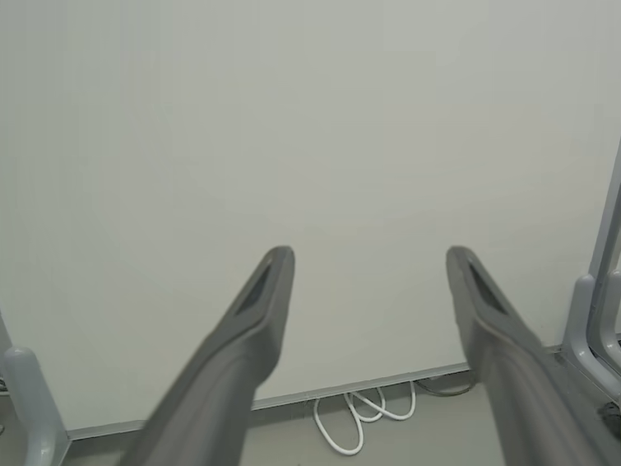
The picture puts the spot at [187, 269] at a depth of 60.9 centimeters.
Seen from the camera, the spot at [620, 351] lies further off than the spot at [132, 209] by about 16.0 centimeters.
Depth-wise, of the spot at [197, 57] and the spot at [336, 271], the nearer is the spot at [197, 57].
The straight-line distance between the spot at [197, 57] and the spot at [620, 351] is 92.3 centimeters.
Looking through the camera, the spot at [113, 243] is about 58.5 centimeters away.
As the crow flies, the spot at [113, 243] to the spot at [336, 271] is 30.9 centimeters.
